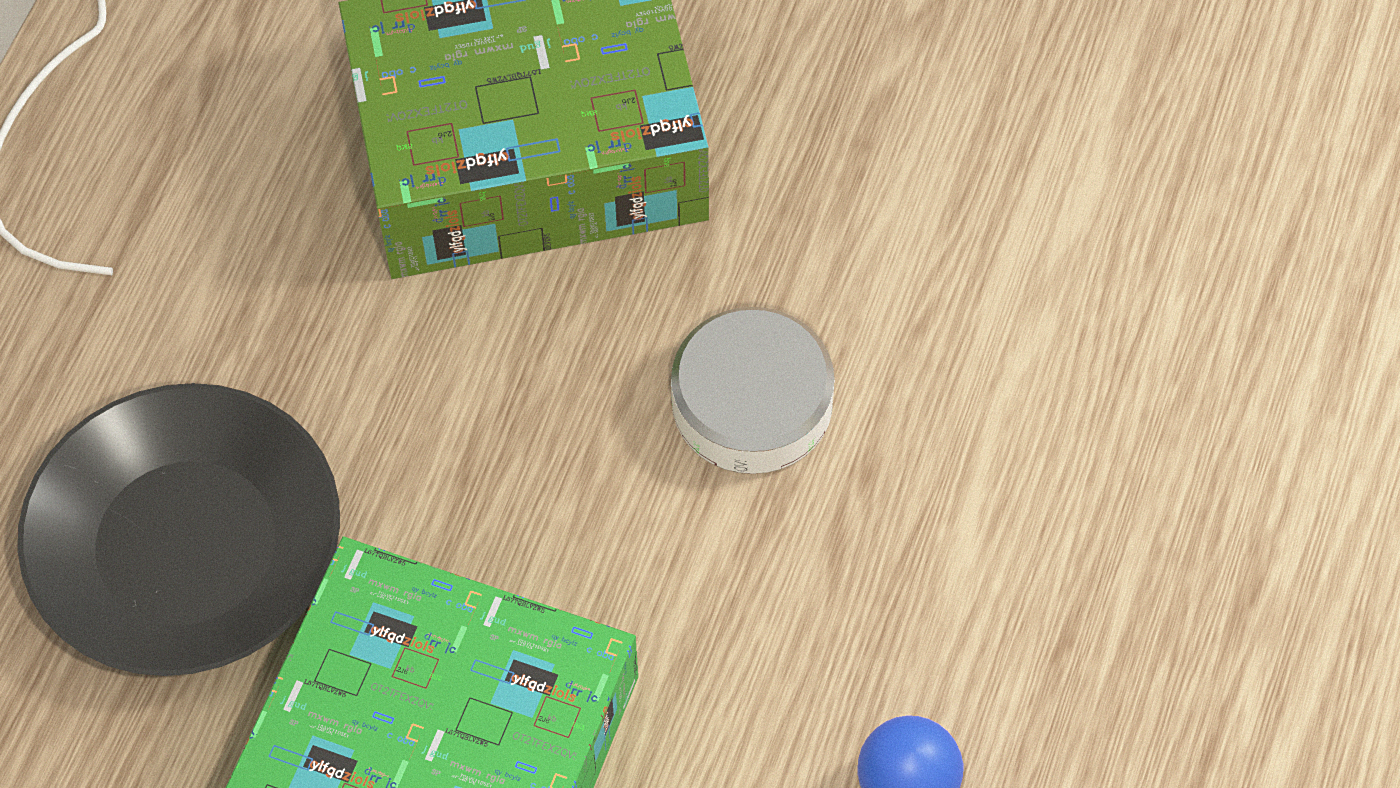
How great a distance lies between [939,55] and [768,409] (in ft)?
0.869

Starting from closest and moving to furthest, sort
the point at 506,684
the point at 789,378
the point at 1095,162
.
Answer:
the point at 506,684, the point at 789,378, the point at 1095,162

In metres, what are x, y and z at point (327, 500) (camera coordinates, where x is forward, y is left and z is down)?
(1.499, 0.191, 0.055)

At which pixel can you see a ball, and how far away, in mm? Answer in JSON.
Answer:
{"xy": [910, 756], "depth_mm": 1401}

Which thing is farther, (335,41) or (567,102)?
(335,41)

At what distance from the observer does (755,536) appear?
4.962 feet

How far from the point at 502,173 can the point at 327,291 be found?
0.420ft

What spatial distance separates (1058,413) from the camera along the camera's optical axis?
154.4 centimetres

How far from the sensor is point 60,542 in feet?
4.920

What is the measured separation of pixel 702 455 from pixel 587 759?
0.643 ft

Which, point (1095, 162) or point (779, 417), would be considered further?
point (1095, 162)

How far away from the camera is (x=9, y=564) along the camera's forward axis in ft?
4.947

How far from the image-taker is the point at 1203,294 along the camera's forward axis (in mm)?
1577

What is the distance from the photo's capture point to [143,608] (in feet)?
4.894

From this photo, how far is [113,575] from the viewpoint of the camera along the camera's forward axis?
150.0 centimetres

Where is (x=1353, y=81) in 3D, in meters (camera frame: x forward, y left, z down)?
(1.640, -0.367, -0.176)

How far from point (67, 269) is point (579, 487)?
1.017 feet

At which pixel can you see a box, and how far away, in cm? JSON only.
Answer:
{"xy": [523, 125], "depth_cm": 154.0}

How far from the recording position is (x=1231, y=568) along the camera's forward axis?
1502mm
